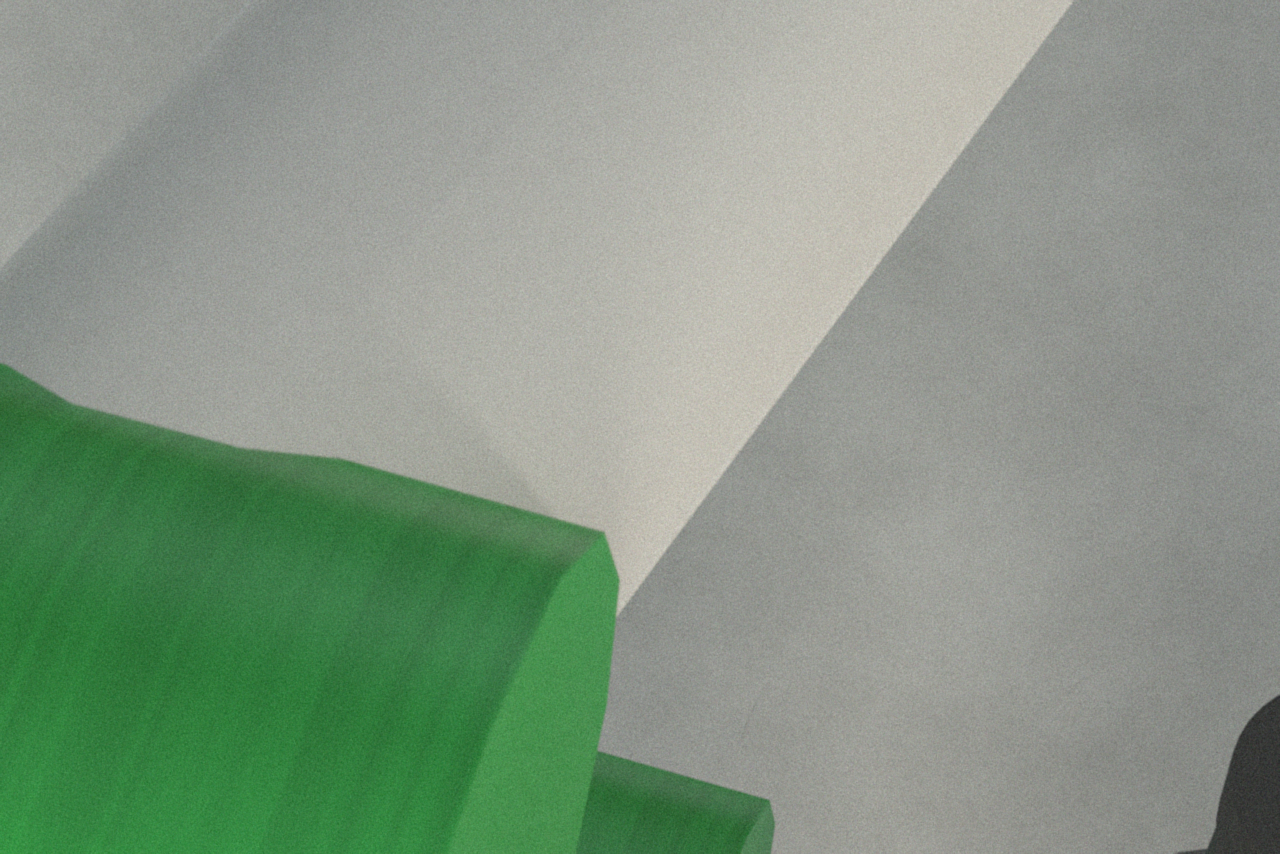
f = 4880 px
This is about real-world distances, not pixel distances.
Q1. Measure how far the point at (446, 481) and the point at (609, 457) are from each other.
A1. 26 mm

Q2. does the point at (237, 810) exceed 700 mm in distance from the camera
True or false?
A2. false

Q3. distance camera the point at (1110, 604)
A3. 997 mm

Q4. Say the depth of the point at (799, 310).
A4. 558 mm

